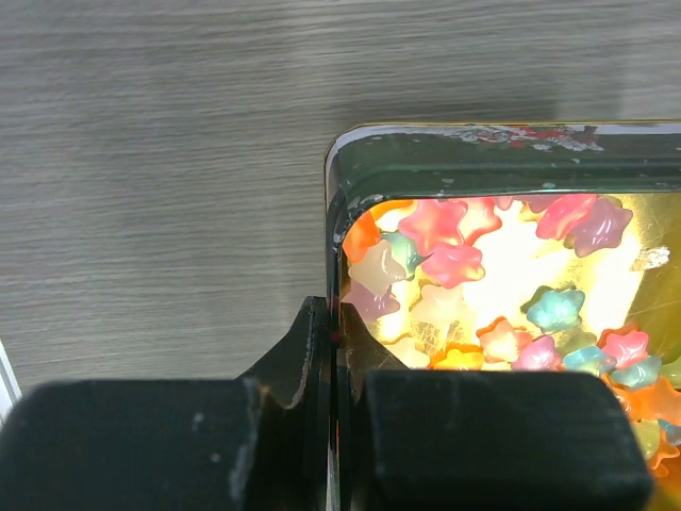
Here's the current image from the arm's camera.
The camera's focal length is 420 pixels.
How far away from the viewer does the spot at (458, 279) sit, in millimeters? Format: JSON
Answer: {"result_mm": 158}
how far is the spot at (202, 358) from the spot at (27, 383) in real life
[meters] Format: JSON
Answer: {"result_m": 0.110}
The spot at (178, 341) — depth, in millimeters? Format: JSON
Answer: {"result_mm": 251}
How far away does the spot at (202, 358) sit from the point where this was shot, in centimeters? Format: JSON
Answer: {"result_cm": 25.5}
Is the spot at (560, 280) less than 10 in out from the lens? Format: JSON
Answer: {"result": true}
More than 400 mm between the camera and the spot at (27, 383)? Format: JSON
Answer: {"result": false}
